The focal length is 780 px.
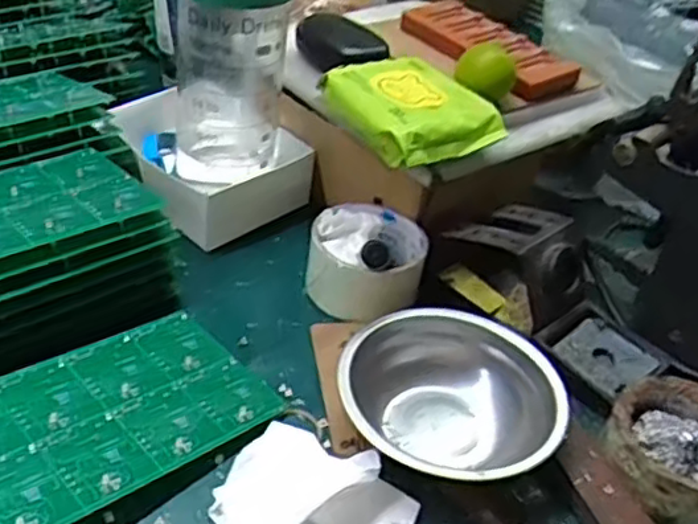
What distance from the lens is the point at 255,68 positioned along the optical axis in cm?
60.9

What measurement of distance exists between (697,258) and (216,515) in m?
0.35

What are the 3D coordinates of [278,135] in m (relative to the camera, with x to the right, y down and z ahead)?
(-0.059, -0.105, 0.642)

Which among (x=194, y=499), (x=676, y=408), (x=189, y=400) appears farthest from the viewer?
(x=676, y=408)

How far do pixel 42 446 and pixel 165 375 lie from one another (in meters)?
0.09

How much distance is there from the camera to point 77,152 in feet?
1.82

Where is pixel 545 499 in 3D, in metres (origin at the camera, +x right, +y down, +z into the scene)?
(0.113, 0.137, 0.455)

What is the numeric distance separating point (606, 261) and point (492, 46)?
187 mm

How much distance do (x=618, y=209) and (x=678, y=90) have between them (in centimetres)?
16.4

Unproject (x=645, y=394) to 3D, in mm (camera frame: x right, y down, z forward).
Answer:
(183, 82, 492)

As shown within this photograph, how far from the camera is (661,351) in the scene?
56.0 cm

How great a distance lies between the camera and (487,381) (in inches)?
19.09

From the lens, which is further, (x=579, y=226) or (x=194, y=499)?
(x=579, y=226)

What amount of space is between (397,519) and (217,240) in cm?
26.6

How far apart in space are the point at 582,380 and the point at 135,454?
28.4cm

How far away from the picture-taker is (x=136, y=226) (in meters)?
0.50

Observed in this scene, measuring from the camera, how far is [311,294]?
569 mm

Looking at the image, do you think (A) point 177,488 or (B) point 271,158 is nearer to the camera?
(A) point 177,488

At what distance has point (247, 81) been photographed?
2.011 feet

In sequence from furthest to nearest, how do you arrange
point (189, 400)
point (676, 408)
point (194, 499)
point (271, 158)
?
1. point (271, 158)
2. point (676, 408)
3. point (189, 400)
4. point (194, 499)

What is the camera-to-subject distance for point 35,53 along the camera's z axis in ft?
2.14

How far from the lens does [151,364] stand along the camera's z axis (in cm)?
47.2

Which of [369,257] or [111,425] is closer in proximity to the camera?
[111,425]
